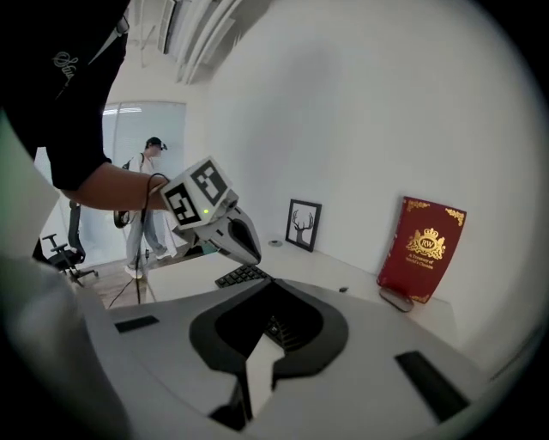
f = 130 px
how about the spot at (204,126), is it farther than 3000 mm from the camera Nope
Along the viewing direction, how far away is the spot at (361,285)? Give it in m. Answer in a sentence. The range from the camera to the spot at (361,285) is 0.329 m.
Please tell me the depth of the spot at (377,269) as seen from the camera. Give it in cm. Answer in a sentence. The camera is separated from the spot at (377,269) by 36.2 cm.
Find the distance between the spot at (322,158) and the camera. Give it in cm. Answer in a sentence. In camera coordinates, the spot at (322,158) has a depth of 45.1 cm.
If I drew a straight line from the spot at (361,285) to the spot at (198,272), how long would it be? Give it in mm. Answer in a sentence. From the spot at (361,285) to the spot at (198,272) it is 515 mm.
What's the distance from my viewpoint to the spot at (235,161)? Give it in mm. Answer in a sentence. The depth of the spot at (235,161) is 949 mm.
